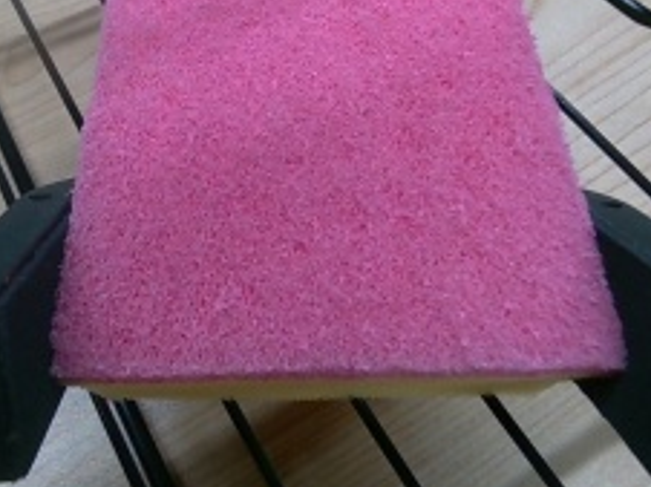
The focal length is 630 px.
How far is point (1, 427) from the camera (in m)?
0.067
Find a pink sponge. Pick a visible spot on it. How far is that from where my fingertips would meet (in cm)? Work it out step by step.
Where the fingertips would meet: at (307, 226), depth ≈ 11.4 cm
Pink sponge: at (332, 246), depth ≈ 7.1 cm
Ahead = object depth − fingertip depth = 7.1 − 11.4 = -4.3 cm
Right of the fingertips ≈ -0.1 cm
Down from the fingertips ≈ -0.1 cm
Total distance = √(ahead² + right² + down²) = √((-4.3)² + (-0.1)² + (-0.1)²) = 4.3 cm
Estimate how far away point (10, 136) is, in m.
0.165
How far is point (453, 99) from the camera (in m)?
0.081
